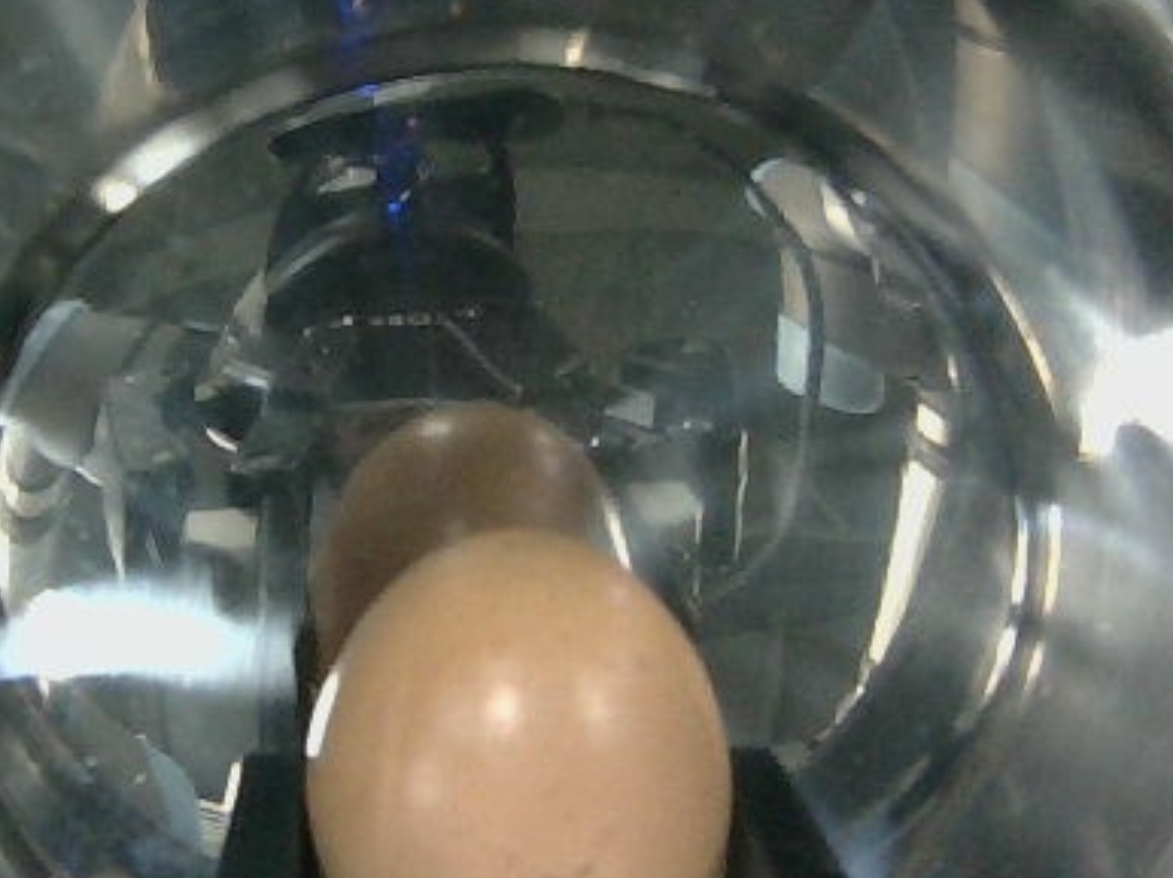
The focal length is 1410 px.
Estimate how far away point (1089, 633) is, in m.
0.161
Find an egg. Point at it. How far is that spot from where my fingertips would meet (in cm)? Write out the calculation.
Where the fingertips would meet: pixel (505, 834), depth ~ 16.0 cm
Egg: pixel (521, 779), depth ~ 11.2 cm
Ahead = object depth - fingertip depth = 11.2 - 16.0 = -4.8 cm
Right of the fingertips ~ -0.2 cm
Down from the fingertips ~ -2.2 cm
Total distance = sqrt(ahead**2 + right**2 + down**2) = sqrt((-4.8)**2 + (-0.2)**2 + (-2.2)**2) = 5.3 cm
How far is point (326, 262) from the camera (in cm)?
14.6
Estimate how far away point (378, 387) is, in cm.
14.9
